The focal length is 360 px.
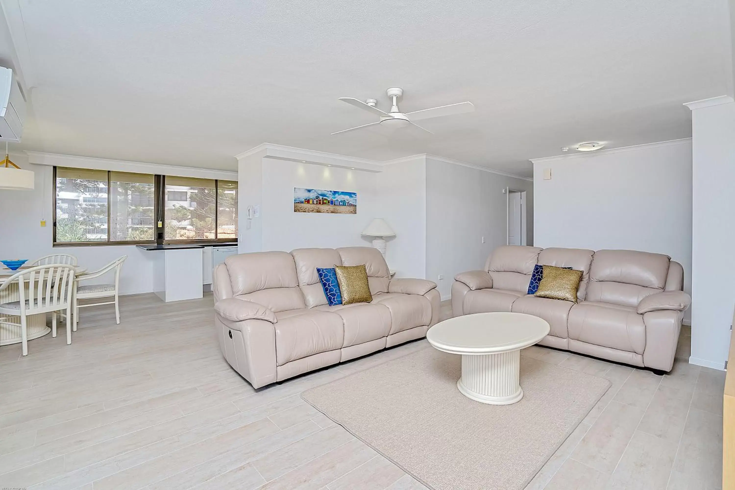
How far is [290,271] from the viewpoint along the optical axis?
12.0 ft

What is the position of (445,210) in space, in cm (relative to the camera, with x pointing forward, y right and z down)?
(613, 132, -58)

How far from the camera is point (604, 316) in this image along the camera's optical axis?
3.26 meters

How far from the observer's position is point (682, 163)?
4645 mm

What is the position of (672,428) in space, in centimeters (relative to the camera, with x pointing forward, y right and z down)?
(221, 187, 112)

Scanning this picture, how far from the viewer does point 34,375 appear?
3.01 meters

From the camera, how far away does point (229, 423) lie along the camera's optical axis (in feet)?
7.55

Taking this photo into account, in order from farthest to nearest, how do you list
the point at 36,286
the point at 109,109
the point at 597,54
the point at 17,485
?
the point at 36,286 > the point at 109,109 > the point at 597,54 > the point at 17,485

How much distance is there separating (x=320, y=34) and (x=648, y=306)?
3.33 m

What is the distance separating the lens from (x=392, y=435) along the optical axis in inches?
84.5

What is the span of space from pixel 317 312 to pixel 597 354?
258 cm

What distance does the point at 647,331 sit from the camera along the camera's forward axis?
3.02 m

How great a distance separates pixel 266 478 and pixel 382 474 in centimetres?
58

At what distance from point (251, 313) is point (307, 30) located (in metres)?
1.92

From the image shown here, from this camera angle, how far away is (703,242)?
3242mm

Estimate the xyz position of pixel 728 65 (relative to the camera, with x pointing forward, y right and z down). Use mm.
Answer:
(2533, 2528, -1260)

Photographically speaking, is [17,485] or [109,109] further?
[109,109]

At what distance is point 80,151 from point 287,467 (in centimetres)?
595

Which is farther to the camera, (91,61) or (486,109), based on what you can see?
(486,109)

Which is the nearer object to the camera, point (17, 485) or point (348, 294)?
point (17, 485)

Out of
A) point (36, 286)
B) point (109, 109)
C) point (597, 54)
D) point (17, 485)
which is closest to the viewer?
point (17, 485)

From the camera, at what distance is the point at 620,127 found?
4062 millimetres

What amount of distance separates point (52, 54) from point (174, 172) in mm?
4729
